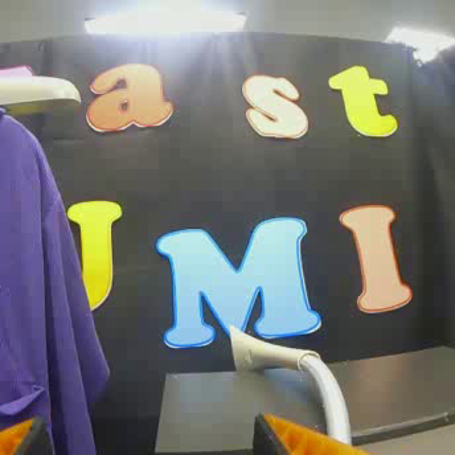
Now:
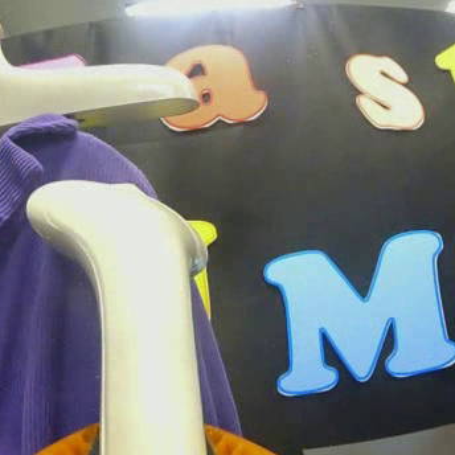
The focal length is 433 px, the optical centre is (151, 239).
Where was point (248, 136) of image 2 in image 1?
[154, 138]
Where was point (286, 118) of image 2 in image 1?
[187, 125]
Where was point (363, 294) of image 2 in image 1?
[236, 266]
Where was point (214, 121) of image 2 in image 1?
[128, 125]
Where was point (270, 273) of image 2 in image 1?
[161, 245]
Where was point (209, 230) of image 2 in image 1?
[115, 210]
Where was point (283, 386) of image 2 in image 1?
[169, 340]
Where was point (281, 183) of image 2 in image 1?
[175, 176]
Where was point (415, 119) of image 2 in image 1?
[299, 130]
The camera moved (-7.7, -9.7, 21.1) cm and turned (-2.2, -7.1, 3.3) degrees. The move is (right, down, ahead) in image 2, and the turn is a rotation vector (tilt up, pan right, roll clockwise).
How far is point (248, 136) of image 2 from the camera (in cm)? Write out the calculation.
Match in image 1: (154, 138)
Lens distortion: too large to triangulate
Depth by eye ~ 85.8 cm
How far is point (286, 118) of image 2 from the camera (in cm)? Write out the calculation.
Match in image 1: (187, 125)
Lens distortion: too large to triangulate
Depth by eye ~ 85.2 cm
